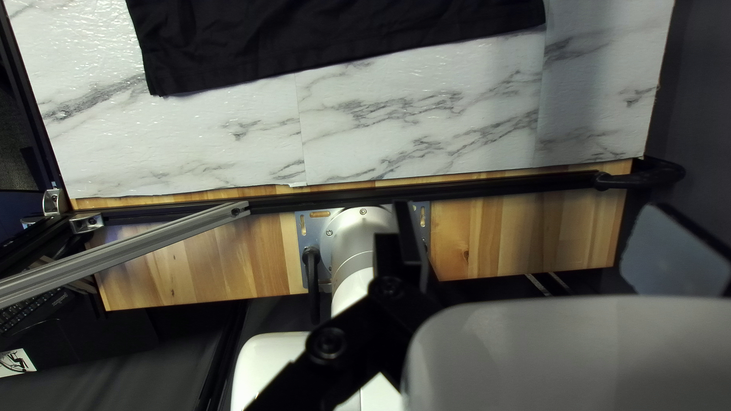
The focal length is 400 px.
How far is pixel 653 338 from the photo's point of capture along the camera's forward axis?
71mm

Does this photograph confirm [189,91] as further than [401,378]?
Yes

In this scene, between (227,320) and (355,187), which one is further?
(227,320)

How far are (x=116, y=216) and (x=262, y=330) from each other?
621 millimetres

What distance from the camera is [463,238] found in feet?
1.901

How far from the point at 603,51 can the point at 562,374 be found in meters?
0.557

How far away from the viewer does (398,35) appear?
0.474 meters

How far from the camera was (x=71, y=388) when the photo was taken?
0.883m

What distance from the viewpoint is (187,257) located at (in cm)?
56.7

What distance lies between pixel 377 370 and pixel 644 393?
0.197 feet

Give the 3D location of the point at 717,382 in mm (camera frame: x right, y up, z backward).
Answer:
(58, -28, -64)

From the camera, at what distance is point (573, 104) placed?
1.696 ft

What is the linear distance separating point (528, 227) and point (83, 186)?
605 millimetres

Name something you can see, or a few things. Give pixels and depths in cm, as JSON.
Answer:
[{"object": "hem", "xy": [342, 46], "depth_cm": 47.3}]

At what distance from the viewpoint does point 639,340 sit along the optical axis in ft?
0.233

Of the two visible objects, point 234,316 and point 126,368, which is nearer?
point 126,368

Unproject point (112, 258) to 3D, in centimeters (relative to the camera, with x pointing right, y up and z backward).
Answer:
(-24.8, -5.3, -41.3)

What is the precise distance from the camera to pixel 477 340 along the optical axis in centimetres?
7.2
